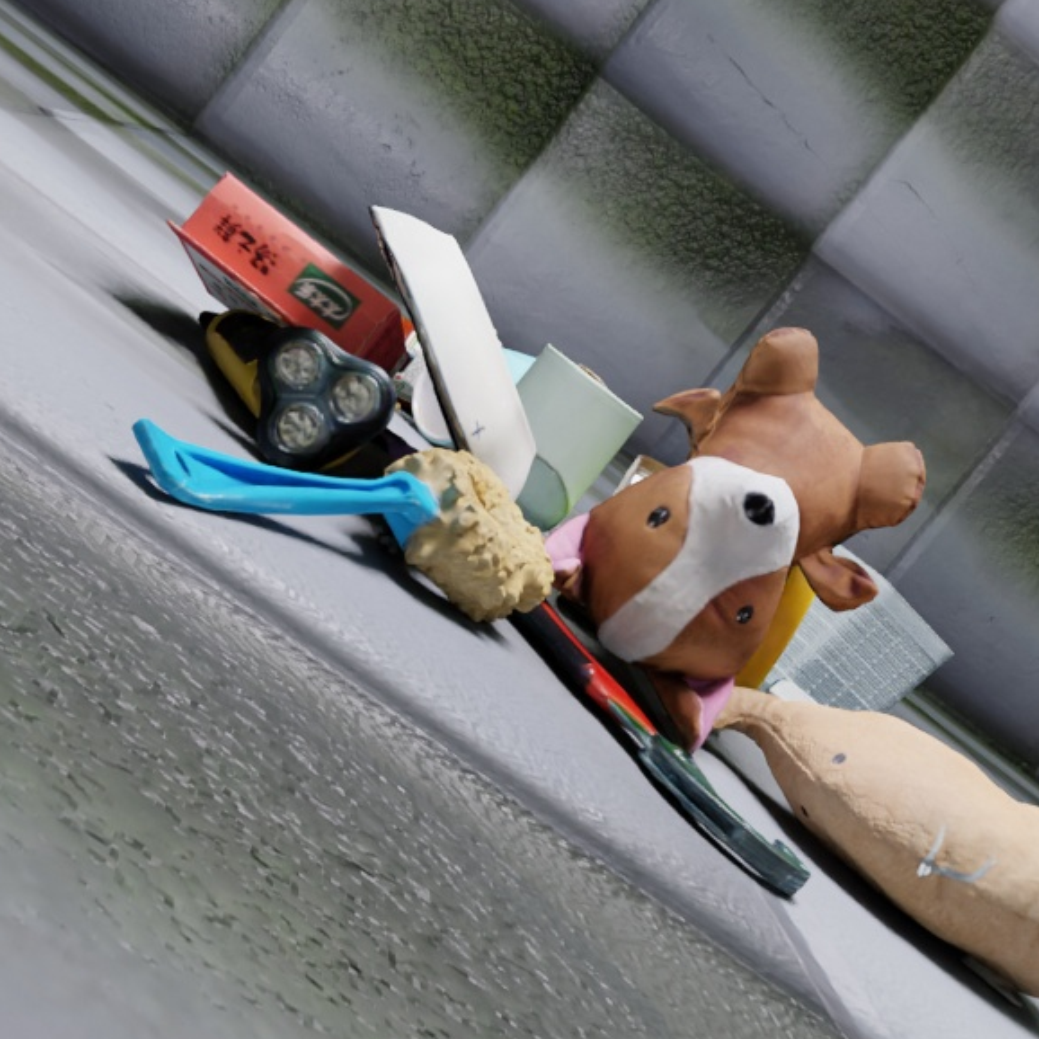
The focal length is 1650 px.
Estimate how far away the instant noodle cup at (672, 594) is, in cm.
90.7
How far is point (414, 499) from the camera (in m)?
0.594
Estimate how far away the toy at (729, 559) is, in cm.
79.2
